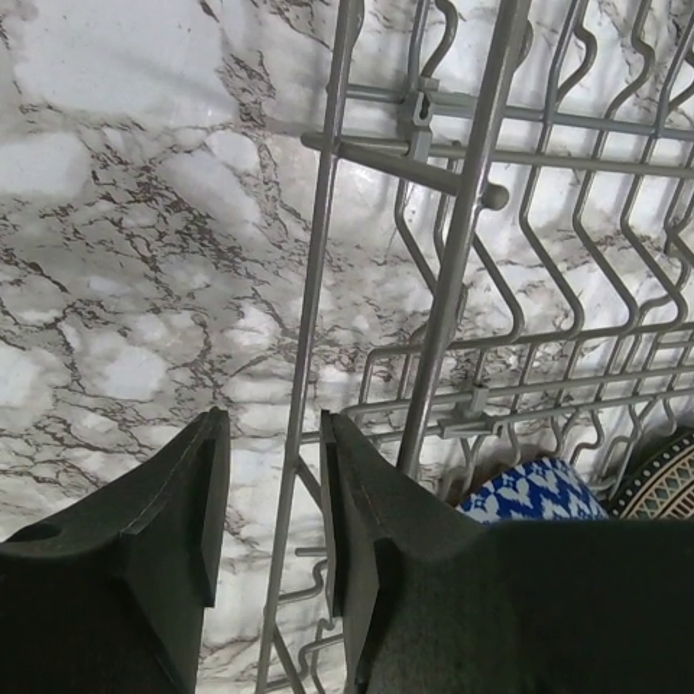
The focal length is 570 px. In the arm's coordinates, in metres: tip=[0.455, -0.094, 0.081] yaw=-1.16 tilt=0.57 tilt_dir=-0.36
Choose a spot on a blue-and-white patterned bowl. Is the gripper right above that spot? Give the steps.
Blue-and-white patterned bowl: at (538, 490)
Where the gripper would land: (211, 336)
Gap right in the image ≈ 0.144 m
Gap up in the image ≈ -0.097 m
Image right, in the arm's axes = (cos(yaw), sin(yaw)) = (cos(-1.16), sin(-1.16)) = (0.399, -0.917)
Image up, in the arm's axes = (-sin(yaw), cos(yaw)) = (0.917, 0.399)
Move = gap right · image right + gap up · image up = 0.144 · (0.399, -0.917) + (-0.097) · (0.917, 0.399) = (-0.031, -0.171) m
Goal = tip + move = (0.455, -0.094) + (-0.031, -0.171) = (0.424, -0.265) m
Distance to move = √((-0.031)² + (-0.171)²) = 0.174 m
Lined up (within 0.02 m)? 0.174 ≥ 0.02, so no
